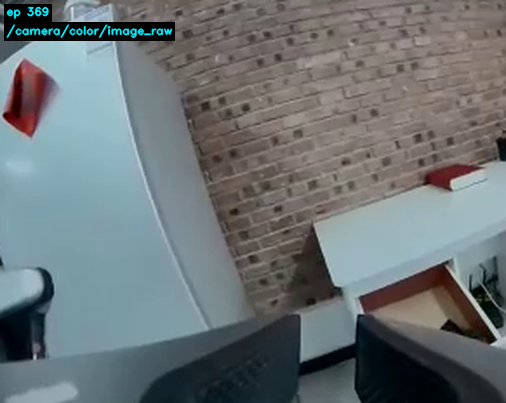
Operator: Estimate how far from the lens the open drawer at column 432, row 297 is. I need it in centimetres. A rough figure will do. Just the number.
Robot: 66
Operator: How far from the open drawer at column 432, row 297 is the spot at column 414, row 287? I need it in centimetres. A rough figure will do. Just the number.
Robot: 7
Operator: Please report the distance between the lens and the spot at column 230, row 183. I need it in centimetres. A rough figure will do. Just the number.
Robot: 119
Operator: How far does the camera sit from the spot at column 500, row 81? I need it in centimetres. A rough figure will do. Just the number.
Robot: 94
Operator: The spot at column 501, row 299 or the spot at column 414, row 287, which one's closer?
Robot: spot at column 414, row 287
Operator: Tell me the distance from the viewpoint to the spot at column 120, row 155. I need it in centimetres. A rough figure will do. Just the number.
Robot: 58
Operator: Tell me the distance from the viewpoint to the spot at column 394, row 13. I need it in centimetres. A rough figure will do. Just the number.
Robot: 99
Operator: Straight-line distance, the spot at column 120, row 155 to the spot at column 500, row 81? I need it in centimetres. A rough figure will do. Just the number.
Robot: 175
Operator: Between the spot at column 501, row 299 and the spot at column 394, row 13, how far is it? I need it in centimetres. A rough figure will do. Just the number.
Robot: 164
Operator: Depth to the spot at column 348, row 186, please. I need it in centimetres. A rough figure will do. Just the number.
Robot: 113
